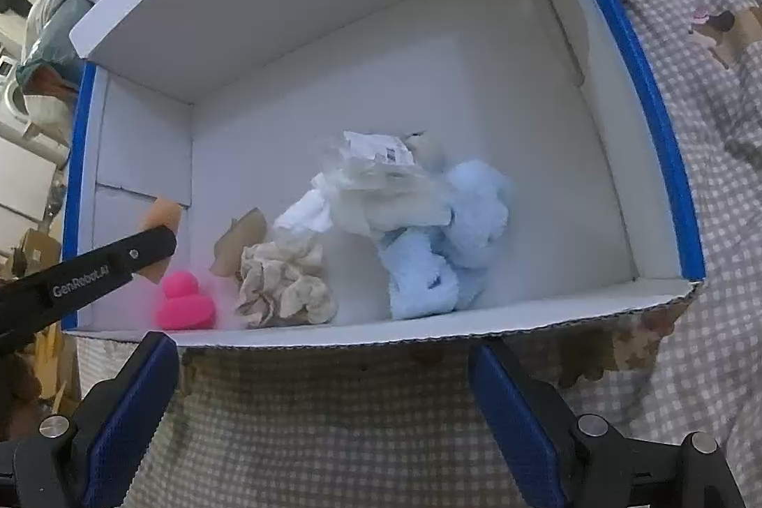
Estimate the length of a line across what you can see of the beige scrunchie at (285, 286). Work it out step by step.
Actual size ≈ 5.3 cm
Edges: (239, 281), (324, 276)
Apparent size = √((324 - 239)² + (281 - 276)²) = 85 px
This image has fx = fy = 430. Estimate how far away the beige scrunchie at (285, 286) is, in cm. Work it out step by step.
Distance from the camera = focal length · actual size / apparent size = 430 · 5.3 / 85 = 26.8 cm
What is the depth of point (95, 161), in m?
0.30
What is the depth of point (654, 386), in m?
0.13
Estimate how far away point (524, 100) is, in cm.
21.7
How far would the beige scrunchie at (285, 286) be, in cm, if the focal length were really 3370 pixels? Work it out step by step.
Distance from the camera = focal length · actual size / apparent size = 3370 · 5.3 / 85 = 210.1 cm
